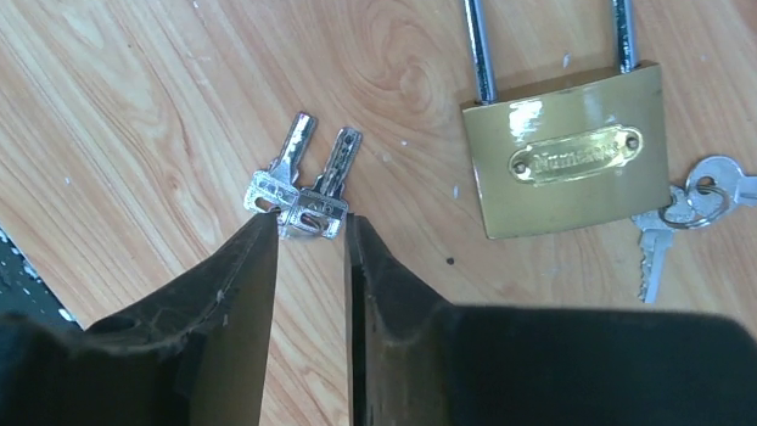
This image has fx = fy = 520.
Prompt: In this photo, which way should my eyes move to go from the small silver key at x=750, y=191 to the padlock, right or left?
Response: left

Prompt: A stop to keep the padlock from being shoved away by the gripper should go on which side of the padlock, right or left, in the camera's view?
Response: right

